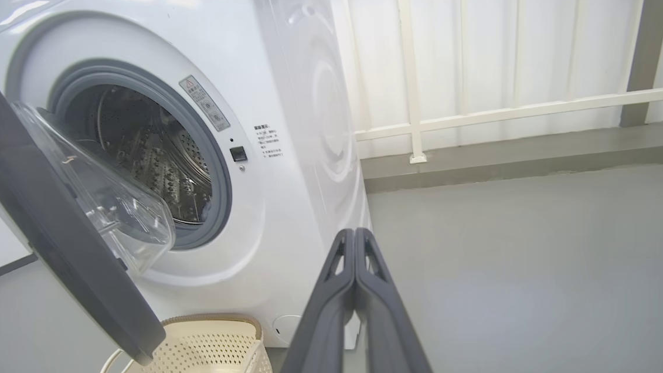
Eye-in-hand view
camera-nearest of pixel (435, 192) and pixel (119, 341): pixel (119, 341)
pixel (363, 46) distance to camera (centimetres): 109.8
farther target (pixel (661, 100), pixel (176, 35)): pixel (661, 100)
